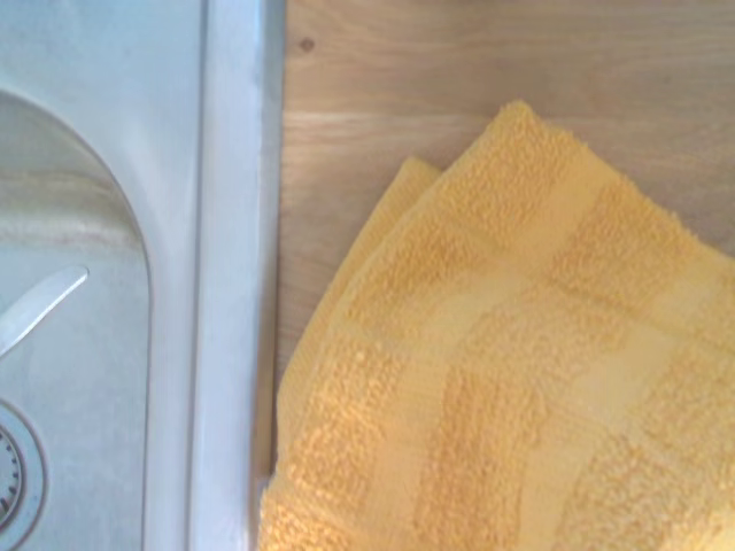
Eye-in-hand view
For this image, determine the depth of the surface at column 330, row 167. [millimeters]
Roughly 249 millimeters.
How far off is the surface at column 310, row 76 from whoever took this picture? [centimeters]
Its depth is about 24.8 centimeters.
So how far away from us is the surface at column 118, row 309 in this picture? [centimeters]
Maybe 42.9 centimeters.
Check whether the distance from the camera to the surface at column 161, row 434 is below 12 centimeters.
No
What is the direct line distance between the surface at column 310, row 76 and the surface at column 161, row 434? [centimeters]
I get 13.8 centimeters.
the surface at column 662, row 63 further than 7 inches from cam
Yes
